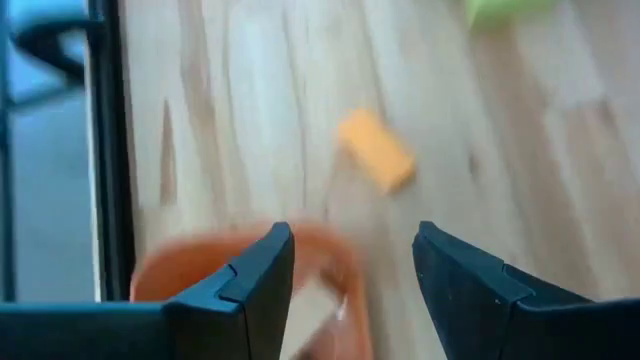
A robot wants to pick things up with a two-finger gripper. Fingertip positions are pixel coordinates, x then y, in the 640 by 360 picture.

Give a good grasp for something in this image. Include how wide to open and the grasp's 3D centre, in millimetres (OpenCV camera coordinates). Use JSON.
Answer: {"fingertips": [[352, 174], [403, 134]], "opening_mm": 50, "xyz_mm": [43, -22, 256]}

